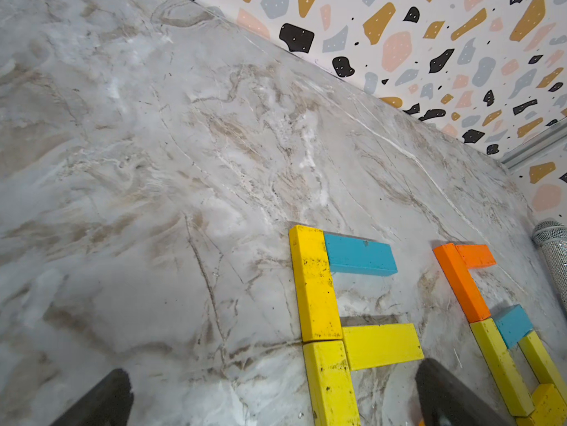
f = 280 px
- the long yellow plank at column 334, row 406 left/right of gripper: right
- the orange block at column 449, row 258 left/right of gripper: right
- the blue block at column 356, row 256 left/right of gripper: right
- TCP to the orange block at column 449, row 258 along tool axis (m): 0.223
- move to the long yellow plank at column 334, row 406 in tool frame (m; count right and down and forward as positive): (0.048, 0.098, 0.052)
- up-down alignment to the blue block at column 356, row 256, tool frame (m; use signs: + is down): 0.056
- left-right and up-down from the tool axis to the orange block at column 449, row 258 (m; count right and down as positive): (0.229, 0.101)
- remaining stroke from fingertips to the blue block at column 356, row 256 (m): 0.158
